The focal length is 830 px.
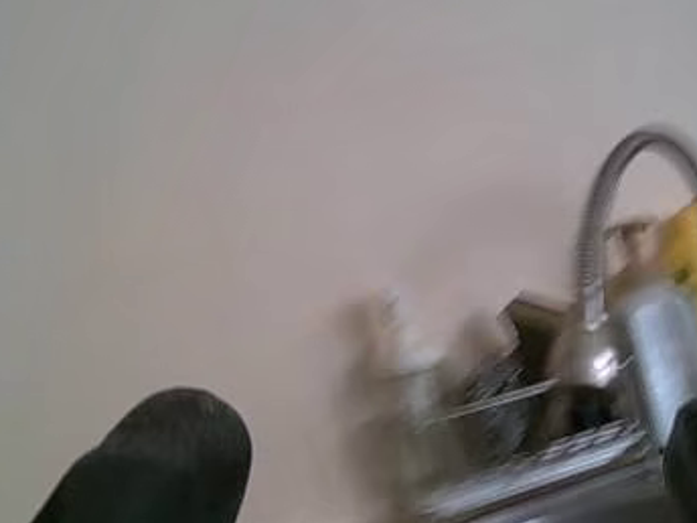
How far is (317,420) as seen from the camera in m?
0.63

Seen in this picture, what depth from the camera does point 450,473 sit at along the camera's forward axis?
594mm

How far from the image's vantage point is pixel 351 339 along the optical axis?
2.085 ft

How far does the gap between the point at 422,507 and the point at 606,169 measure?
282 millimetres

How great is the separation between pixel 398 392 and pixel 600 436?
154mm

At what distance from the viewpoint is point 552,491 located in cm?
55.4

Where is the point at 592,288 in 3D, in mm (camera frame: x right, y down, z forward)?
(186, 21, 627)

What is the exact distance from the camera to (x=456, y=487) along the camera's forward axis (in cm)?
58.7

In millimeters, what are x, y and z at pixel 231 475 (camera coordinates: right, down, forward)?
(-14, 25, 97)

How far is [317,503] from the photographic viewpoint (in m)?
0.63

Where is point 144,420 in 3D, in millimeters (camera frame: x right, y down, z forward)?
(-22, 17, 90)

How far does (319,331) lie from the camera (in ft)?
2.08

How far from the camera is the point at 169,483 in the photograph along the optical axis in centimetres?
7.7

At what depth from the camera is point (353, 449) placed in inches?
24.96
